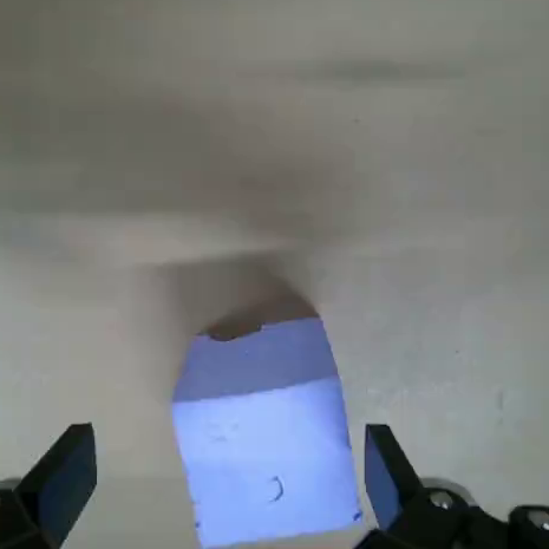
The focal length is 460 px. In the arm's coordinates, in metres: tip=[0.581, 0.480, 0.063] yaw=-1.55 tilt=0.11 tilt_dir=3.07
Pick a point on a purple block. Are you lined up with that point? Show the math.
Purple block: at (263, 436)
Where the gripper would land: (233, 427)
Offset right in the image ≈ 0.010 m
Offset up in the image ≈ 0.004 m
Image right, in the arm's axes = (cos(yaw), sin(yaw)) = (cos(-1.55), sin(-1.55)) = (0.021, -1.000)
Image up, in the arm's axes = (-sin(yaw), cos(yaw)) = (1.000, 0.021)
Move = offset right * image right + offset up * image up = 0.010 * (0.021, -1.000) + 0.004 * (1.000, 0.021) = (0.004, -0.010) m
Target = tip + move = (0.581, 0.480) + (0.004, -0.010) = (0.585, 0.470) m
Length of the move = sqrt(0.004^2 + (-0.010)^2) = 0.011 m
Lined up (within 0.02 m)? 0.011 < 0.02, so yes
